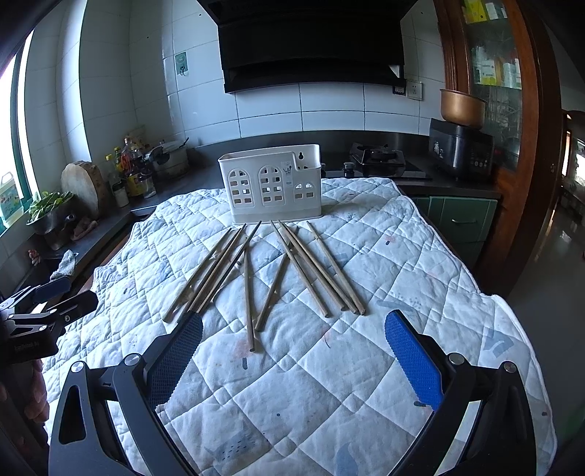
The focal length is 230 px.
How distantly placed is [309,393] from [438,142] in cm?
101.4

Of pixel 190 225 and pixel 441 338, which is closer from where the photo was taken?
pixel 441 338

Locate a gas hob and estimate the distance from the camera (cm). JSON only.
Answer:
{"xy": [380, 157], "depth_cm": 82.8}

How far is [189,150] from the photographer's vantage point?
1076mm

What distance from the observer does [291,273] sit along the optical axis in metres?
0.33

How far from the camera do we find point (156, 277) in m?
0.34

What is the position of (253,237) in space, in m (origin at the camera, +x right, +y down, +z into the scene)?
(-0.073, -0.023, 0.425)

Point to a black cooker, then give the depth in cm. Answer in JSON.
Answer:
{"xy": [461, 146], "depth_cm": 62.2}

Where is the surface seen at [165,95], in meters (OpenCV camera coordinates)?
(-0.708, -0.866, 0.897)

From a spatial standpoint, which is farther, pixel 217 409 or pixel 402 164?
pixel 402 164

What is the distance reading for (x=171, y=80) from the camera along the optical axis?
84.6cm

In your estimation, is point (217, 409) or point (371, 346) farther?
point (371, 346)

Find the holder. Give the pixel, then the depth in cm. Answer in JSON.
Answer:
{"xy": [271, 183], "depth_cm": 41.2}

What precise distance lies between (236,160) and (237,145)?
809 millimetres

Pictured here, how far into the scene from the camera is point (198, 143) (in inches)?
42.72

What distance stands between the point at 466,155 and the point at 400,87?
0.54 metres

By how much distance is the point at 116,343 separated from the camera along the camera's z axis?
8.95 inches

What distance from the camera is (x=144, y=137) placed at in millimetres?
1026

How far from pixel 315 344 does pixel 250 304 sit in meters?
0.10

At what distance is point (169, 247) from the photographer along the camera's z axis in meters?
0.42
